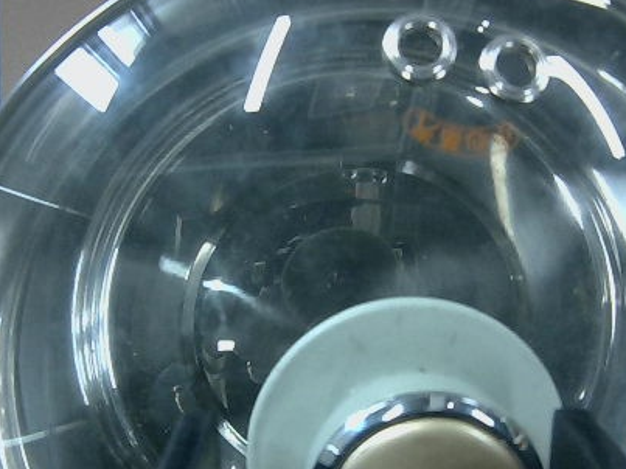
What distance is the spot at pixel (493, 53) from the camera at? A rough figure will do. Close to 20 centimeters.
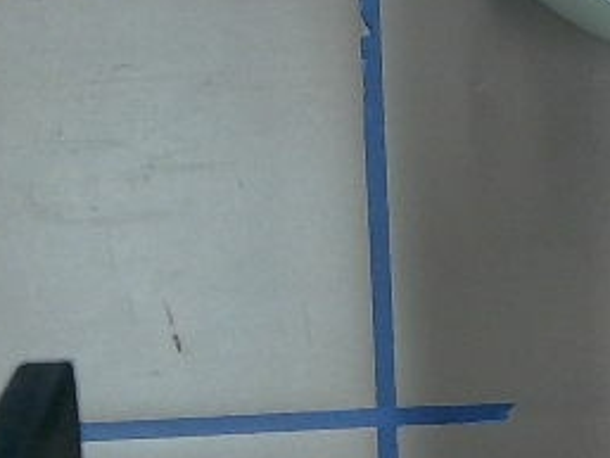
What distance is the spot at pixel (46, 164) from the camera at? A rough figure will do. Close to 54 centimeters.
